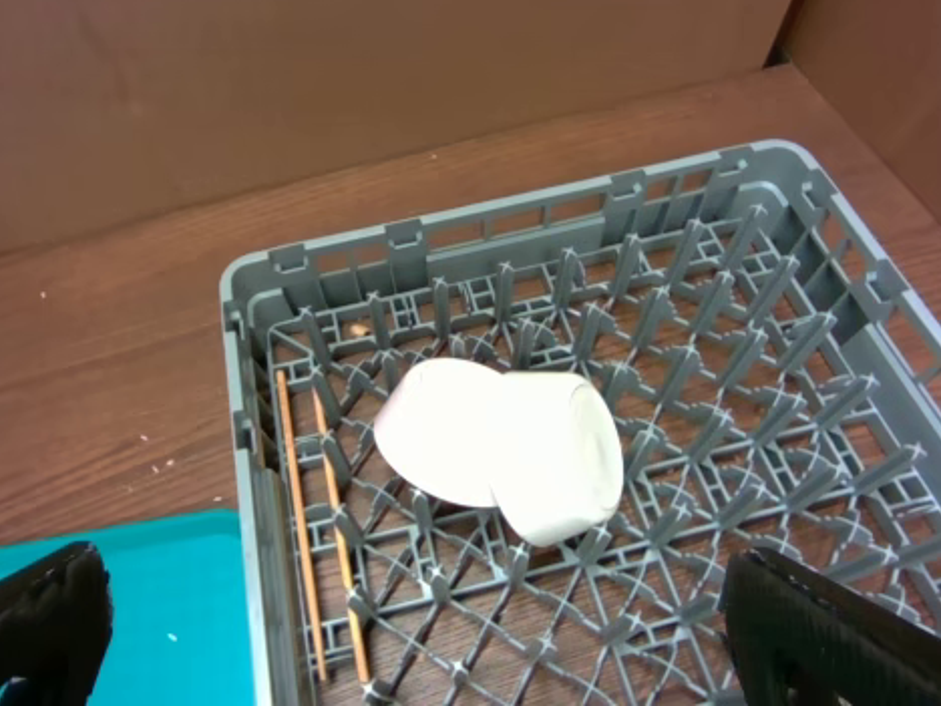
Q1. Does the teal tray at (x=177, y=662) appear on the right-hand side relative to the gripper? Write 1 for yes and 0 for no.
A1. 0

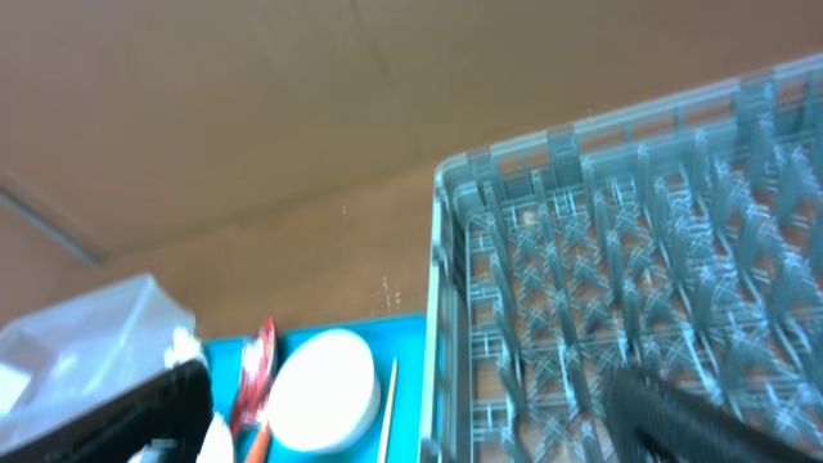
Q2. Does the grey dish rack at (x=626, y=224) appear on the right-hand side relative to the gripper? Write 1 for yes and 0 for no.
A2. 1

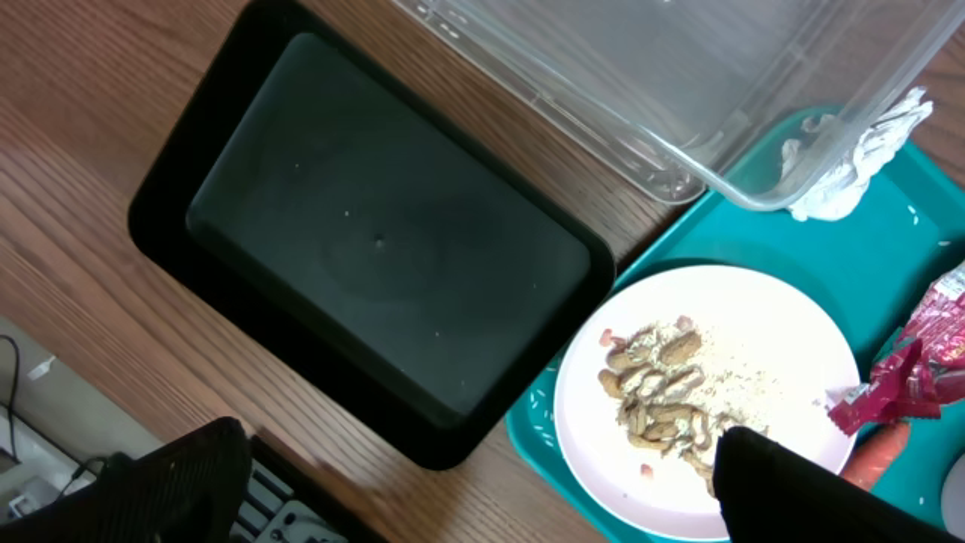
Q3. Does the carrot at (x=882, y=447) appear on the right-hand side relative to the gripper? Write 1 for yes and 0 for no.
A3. 1

